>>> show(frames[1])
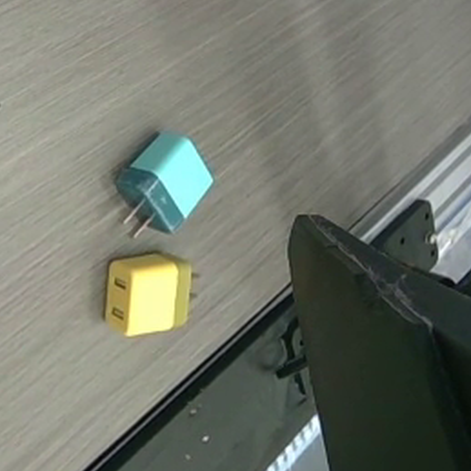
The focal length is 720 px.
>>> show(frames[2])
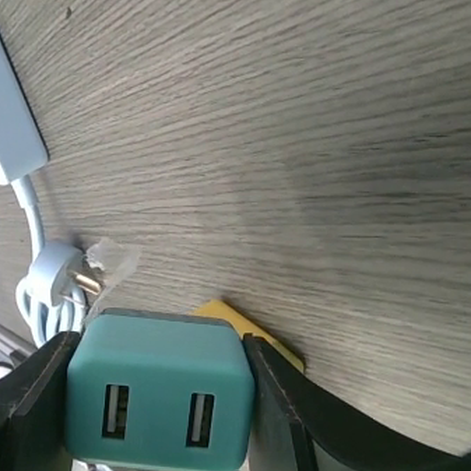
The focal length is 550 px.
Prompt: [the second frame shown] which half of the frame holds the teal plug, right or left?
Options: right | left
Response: left

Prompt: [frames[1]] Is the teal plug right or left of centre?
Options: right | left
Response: left

